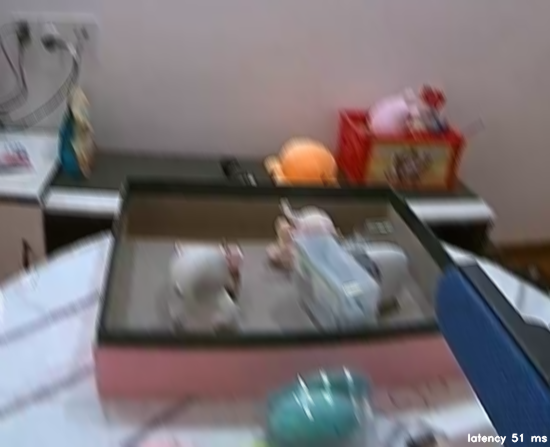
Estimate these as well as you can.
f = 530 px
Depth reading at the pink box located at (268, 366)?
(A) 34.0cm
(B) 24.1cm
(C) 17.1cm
A

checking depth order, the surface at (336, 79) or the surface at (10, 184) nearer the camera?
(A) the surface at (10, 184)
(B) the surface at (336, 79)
A

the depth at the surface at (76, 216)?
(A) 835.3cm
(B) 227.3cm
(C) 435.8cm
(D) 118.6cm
D

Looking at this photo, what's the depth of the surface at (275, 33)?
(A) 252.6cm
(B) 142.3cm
B

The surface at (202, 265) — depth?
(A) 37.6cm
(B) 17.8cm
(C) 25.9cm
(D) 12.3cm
A

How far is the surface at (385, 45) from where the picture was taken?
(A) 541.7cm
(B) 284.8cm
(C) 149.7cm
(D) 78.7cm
C

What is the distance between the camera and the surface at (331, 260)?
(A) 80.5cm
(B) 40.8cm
B

